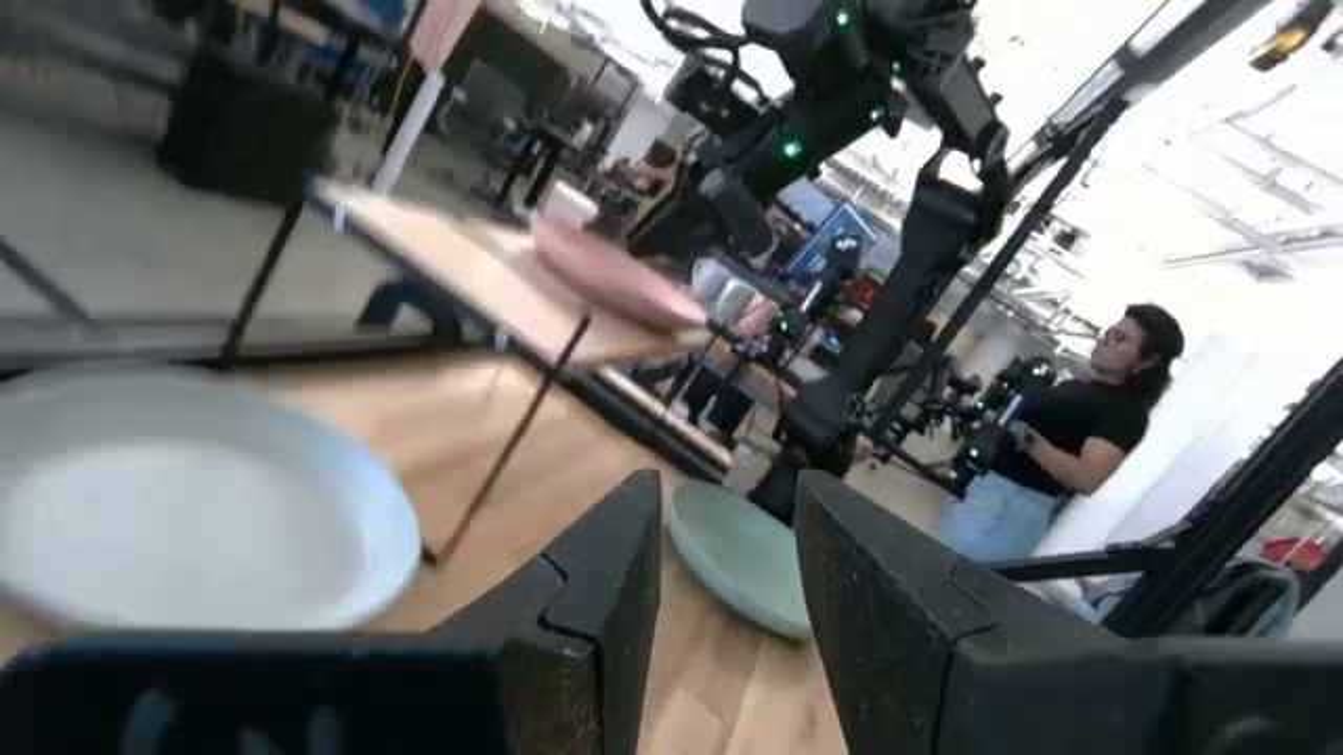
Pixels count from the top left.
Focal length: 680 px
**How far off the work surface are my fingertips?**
9.2 inches

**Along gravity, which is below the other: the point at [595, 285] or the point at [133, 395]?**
the point at [133, 395]

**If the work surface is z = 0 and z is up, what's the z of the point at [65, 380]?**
0.7 inches

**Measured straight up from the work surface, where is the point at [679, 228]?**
9.5 inches

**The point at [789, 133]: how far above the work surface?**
13.2 inches

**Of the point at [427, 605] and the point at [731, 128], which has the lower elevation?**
the point at [427, 605]

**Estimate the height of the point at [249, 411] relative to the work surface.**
1.0 inches

